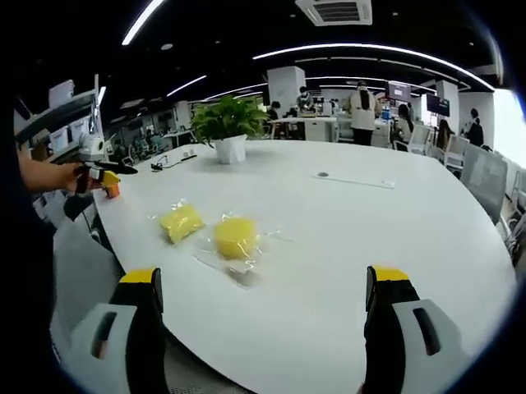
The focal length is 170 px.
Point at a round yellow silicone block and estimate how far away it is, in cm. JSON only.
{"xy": [234, 234], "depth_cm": 29.7}
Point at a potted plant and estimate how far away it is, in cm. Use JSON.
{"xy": [228, 131], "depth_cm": 73.2}
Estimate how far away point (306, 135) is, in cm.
311.1
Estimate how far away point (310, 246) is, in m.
0.299
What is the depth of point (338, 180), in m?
0.527
